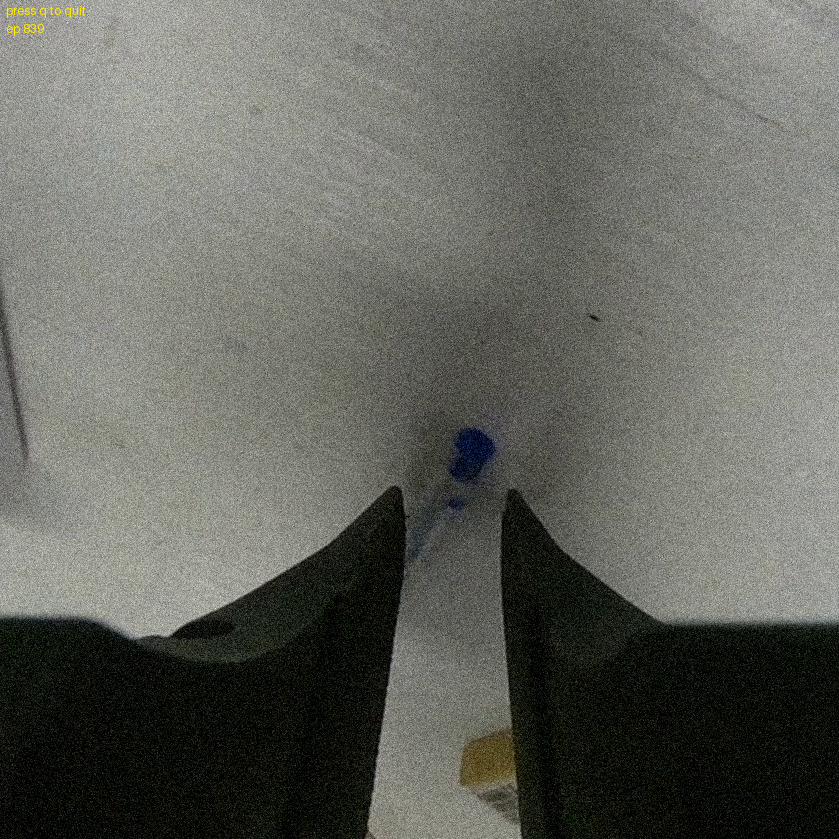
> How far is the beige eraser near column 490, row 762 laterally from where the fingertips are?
9 millimeters to the right
